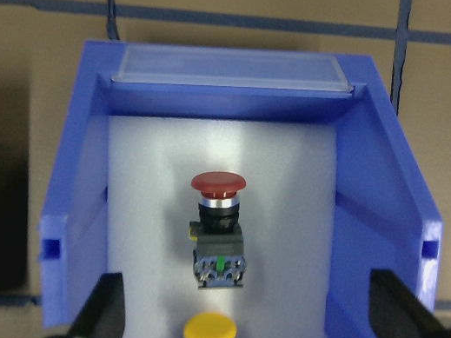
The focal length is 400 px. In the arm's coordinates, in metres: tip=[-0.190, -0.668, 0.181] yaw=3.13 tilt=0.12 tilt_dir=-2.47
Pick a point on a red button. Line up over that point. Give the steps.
Red button: pixel (217, 225)
Where the gripper would land: (216, 214)
Gap right in the picture ≈ 0.000 m
Gap up in the picture ≈ -0.008 m
Picture right, in the arm's axes = (cos(yaw), sin(yaw)) = (cos(3.13), sin(3.13)) = (-1.000, 0.012)
Picture up, in the arm's axes = (-sin(yaw), cos(yaw)) = (-0.012, -1.000)
Move = gap right * picture right + gap up * picture up = 0.000 * (-1.000, 0.012) + (-0.008) * (-0.012, -1.000) = (0.000, 0.008) m
Target = tip + move = (-0.190, -0.668) + (0.000, 0.008) = (-0.190, -0.660) m
Length of the move = sqrt(0.000^2 + 0.008^2) = 0.008 m
Lined up already (within 0.02 m)? 0.008 < 0.02, so yes
